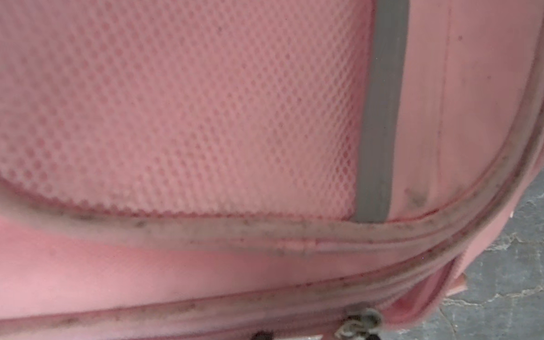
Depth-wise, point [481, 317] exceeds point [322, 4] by 5 inches.
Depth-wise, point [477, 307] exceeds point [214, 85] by 5 inches.
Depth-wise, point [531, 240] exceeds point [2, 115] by 5 inches.
